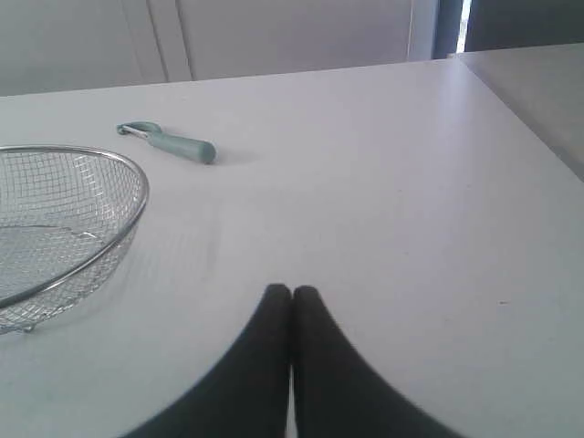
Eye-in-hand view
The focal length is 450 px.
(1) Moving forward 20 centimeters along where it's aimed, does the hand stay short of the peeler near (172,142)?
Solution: yes
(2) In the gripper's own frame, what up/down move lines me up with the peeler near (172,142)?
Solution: down: 4.6 centimeters
